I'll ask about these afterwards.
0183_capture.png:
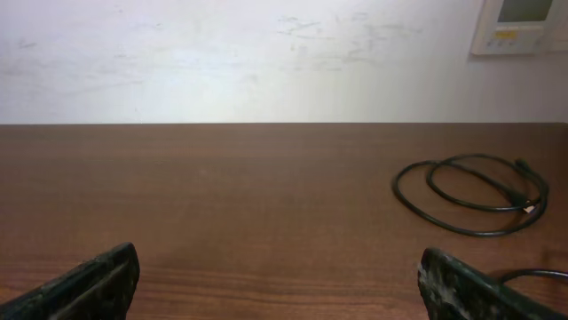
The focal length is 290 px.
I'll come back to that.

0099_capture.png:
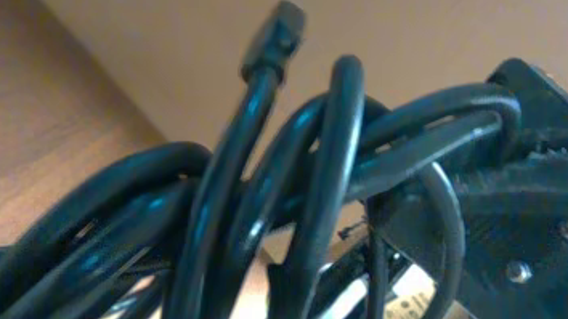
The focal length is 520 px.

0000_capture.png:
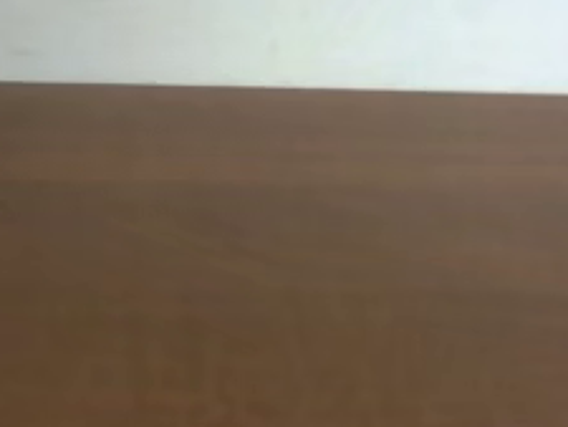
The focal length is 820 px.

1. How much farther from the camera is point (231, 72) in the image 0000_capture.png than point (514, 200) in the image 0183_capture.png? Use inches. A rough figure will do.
10
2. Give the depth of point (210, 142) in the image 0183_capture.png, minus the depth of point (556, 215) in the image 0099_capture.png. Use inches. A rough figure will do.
16
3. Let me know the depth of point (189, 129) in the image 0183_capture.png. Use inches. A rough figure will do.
24
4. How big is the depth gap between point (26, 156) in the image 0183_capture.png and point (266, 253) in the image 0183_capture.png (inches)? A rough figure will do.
8
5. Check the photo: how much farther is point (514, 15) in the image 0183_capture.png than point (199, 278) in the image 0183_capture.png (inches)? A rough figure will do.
8
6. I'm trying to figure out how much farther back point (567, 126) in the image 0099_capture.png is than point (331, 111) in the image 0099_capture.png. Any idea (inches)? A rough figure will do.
3
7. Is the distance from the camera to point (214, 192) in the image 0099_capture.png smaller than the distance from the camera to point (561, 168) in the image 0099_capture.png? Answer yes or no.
yes
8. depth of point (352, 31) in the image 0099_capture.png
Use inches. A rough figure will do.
31
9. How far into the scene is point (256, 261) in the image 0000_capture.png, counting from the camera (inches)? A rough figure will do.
17
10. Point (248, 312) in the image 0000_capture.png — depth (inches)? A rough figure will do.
16
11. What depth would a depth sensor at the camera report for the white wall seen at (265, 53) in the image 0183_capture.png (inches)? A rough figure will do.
22
